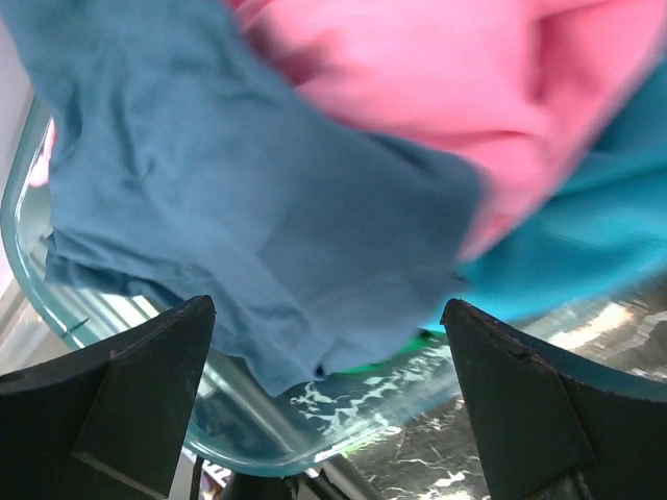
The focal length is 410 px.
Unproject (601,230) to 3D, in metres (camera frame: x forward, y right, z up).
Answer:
(0.139, 0.092, 0.008)

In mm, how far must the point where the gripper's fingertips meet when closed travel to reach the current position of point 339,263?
18

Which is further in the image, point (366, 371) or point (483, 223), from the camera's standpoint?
point (366, 371)

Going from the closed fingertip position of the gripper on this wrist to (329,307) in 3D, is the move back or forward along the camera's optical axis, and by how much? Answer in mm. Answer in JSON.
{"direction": "forward", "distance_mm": 23}

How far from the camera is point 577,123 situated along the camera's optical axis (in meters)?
0.13

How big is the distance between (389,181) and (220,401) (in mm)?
323

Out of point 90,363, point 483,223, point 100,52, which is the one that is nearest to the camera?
point 90,363

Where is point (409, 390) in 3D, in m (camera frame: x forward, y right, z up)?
(0.315, 0.058, -0.106)

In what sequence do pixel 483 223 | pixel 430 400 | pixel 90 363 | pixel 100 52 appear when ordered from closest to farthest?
1. pixel 90 363
2. pixel 483 223
3. pixel 100 52
4. pixel 430 400

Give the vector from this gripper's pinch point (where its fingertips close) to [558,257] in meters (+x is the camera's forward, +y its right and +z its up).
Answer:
(0.003, 0.086, 0.018)

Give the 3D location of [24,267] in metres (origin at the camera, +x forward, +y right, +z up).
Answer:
(0.259, -0.200, -0.009)

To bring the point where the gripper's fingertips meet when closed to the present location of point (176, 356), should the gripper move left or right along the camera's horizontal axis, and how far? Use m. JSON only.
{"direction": "left", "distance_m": 0.044}

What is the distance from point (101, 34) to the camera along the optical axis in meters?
0.16

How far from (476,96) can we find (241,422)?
1.192 feet

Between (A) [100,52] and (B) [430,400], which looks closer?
(A) [100,52]

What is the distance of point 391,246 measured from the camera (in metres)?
0.15

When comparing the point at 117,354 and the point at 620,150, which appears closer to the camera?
the point at 117,354

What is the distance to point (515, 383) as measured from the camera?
94mm

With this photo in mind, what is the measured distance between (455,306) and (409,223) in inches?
1.33

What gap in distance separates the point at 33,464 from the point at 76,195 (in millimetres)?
180

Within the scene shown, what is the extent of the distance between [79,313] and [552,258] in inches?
11.95

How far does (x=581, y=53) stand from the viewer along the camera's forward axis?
12.3 cm

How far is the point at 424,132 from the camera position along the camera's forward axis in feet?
0.41

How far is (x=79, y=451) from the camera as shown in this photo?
0.07 m

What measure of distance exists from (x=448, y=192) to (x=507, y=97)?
3.2 centimetres

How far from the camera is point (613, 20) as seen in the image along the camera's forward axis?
12.0 cm

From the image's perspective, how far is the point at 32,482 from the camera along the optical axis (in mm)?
66
